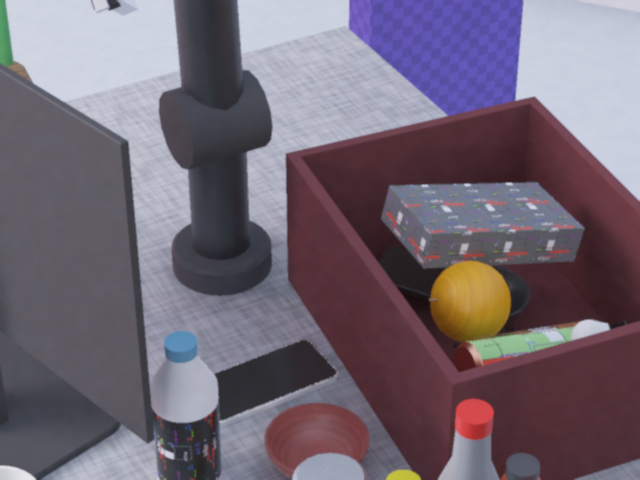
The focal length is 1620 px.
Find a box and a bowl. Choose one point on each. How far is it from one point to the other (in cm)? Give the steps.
Box: at (481, 224), depth ≈ 161.2 cm
Bowl: at (314, 435), depth ≈ 161.3 cm
Difference across the image ≈ 26.7 cm
Depth difference = 161.3 - 161.2 = 0.1 cm
Distance = sqrt(difference across the image^2 + depth difference^2) = sqrt(26.7^2 + 0.1^2) = 26.7 cm
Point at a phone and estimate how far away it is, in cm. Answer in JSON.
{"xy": [271, 380], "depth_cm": 167.6}
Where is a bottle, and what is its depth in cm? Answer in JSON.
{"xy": [185, 413], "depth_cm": 147.8}
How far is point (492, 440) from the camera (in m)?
1.49
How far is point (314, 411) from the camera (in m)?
1.61
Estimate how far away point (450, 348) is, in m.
1.72
